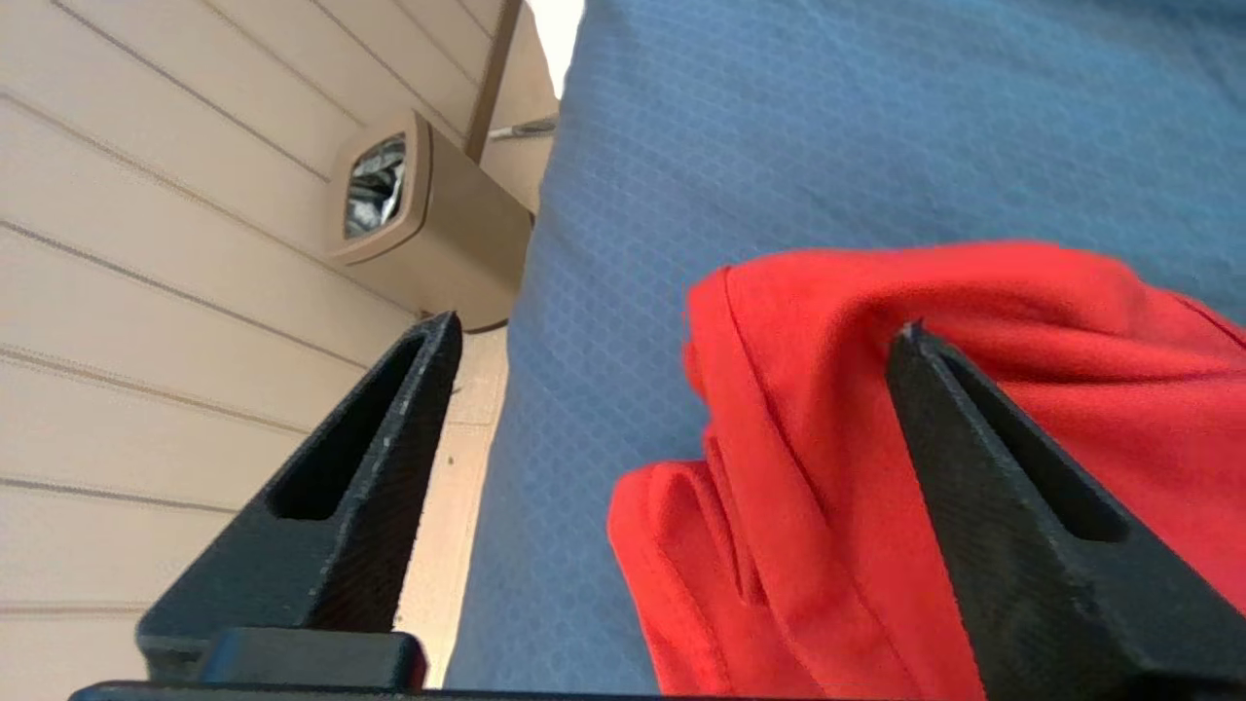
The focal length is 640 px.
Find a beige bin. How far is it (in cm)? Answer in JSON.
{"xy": [419, 225], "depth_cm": 86.0}
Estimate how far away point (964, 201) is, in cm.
18.4
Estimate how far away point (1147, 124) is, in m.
0.17
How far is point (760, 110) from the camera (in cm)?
23.1
